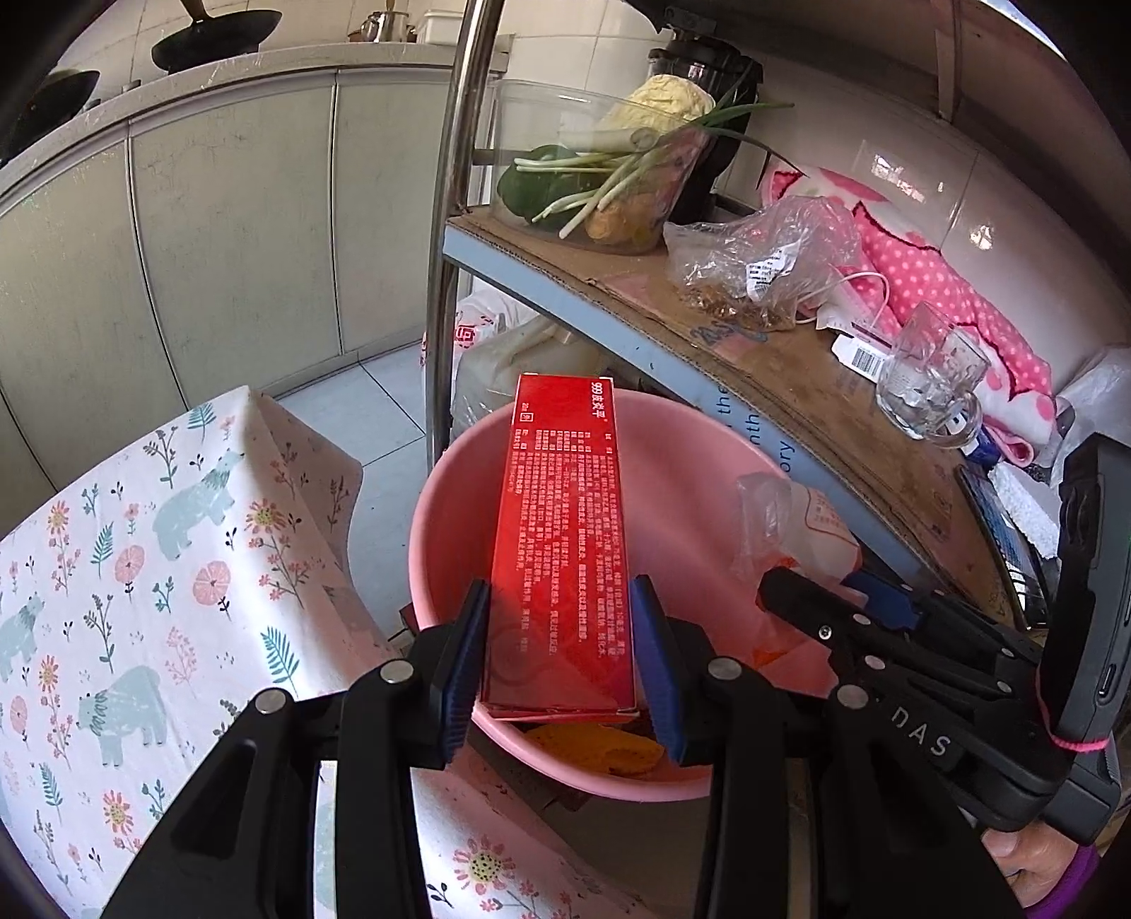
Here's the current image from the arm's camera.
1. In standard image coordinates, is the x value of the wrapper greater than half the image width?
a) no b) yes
b
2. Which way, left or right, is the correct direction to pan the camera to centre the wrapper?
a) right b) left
a
